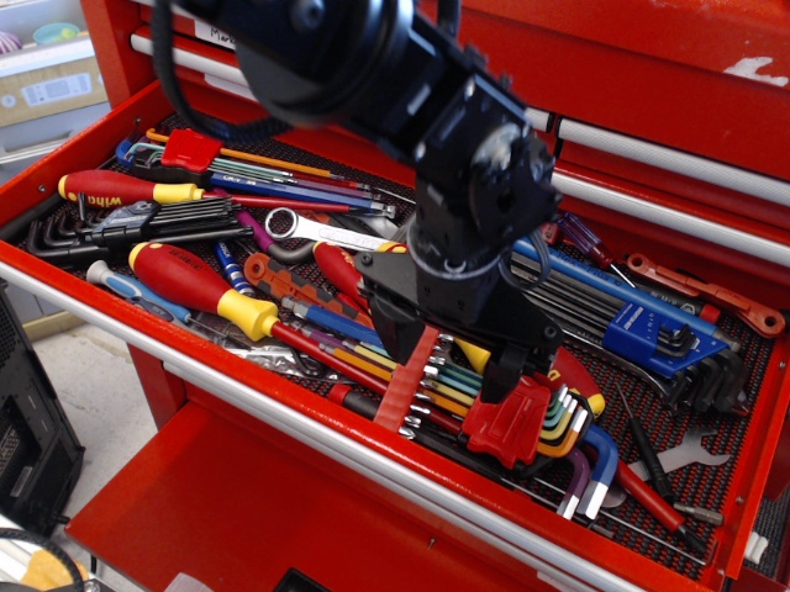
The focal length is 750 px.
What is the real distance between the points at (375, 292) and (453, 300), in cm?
5.0
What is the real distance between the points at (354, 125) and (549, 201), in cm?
10.2
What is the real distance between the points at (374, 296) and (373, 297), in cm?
0.1
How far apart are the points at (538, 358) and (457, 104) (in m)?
0.159
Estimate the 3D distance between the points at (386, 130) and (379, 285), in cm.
14.9
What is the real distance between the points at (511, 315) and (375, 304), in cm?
6.5
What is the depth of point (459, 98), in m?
0.208
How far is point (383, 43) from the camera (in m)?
0.167
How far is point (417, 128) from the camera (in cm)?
21.2
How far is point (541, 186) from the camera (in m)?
0.263
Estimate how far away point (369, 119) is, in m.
0.200
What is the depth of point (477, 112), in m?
0.217
